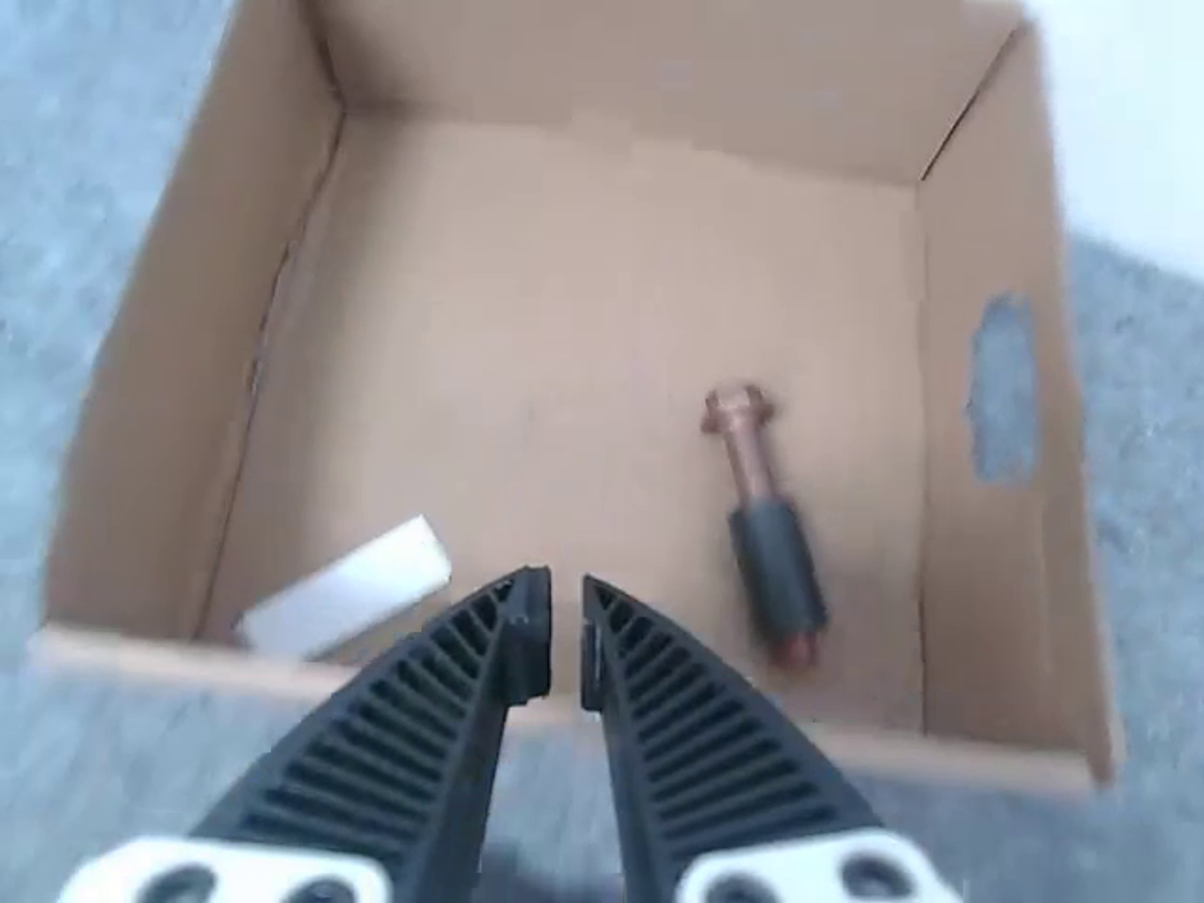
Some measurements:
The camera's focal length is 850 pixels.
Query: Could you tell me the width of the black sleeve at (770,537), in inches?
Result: 0.7 in
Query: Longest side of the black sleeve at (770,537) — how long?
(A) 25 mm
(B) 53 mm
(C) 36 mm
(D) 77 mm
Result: C
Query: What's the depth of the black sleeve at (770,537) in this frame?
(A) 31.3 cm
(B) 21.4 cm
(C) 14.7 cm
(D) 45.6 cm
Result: B
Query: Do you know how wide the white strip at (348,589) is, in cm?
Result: 1.9 cm
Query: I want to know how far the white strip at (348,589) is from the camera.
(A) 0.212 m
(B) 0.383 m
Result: A
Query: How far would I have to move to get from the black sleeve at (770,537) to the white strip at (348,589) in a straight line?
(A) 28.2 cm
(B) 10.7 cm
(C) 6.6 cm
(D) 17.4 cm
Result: B
